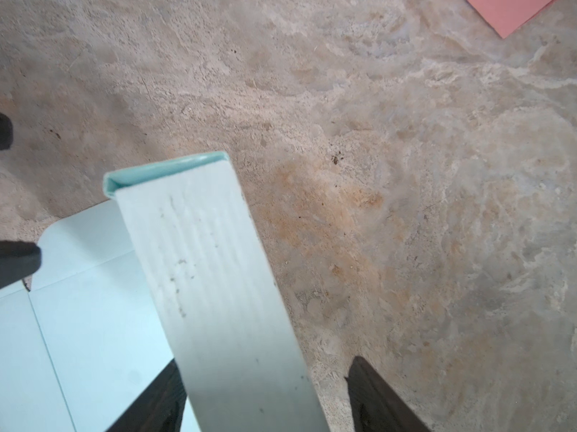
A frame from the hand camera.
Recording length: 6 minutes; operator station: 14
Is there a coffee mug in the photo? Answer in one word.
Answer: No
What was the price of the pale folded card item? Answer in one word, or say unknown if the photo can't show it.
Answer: Unknown
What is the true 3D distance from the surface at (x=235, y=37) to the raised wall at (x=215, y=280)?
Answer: ~0.199m.
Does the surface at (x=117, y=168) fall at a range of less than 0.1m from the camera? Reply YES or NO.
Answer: NO.
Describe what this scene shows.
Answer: Dark gripper fingers are around a pale piece that looks like part of a folded card box, with light blue creased panels beside it. The surface underneath has a mottled grey and brown stone look. A bit of something flat and pinkish red shows at the top right.
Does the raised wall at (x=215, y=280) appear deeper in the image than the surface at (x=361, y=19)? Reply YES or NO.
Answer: NO.
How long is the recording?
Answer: 6 minutes
